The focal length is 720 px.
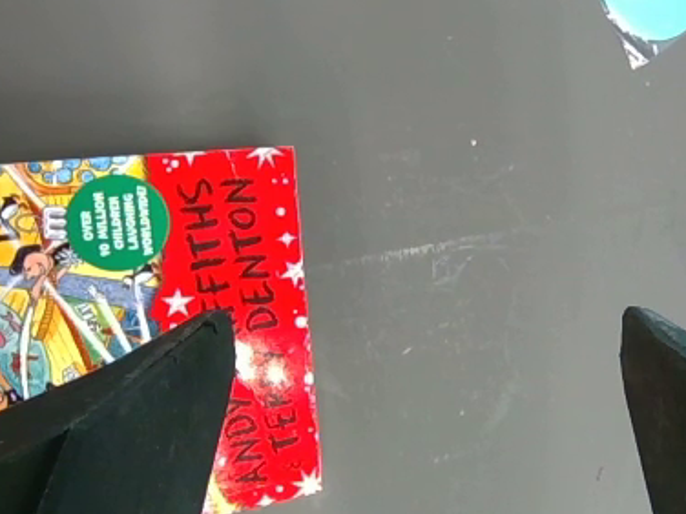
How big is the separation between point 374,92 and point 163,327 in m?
0.122

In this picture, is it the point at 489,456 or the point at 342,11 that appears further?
the point at 489,456

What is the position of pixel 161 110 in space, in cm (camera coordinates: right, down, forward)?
(-6.5, -5.3, 26.2)

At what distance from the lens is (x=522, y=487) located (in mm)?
327

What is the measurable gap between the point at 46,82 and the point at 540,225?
20.6cm

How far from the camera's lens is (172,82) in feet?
0.862

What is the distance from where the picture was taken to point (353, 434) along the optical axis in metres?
0.297

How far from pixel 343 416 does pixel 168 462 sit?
0.181m

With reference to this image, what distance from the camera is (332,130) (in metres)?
0.283

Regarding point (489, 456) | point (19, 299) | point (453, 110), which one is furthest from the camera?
point (489, 456)

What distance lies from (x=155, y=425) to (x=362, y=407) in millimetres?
191

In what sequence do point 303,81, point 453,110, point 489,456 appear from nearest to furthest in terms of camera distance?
point 303,81 → point 453,110 → point 489,456

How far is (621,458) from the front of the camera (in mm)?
344

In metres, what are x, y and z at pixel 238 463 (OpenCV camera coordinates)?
(-0.037, 0.074, 0.262)

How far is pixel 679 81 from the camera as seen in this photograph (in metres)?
0.334

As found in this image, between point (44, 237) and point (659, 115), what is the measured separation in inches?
10.80

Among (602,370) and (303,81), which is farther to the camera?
(602,370)

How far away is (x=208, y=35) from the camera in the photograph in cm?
26.5

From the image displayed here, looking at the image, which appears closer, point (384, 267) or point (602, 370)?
point (384, 267)

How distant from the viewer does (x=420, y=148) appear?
29.5 centimetres

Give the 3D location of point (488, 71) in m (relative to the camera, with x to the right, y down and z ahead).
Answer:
(0.063, -0.080, 0.301)

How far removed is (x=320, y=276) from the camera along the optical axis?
0.941 feet

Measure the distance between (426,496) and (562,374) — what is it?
85 millimetres
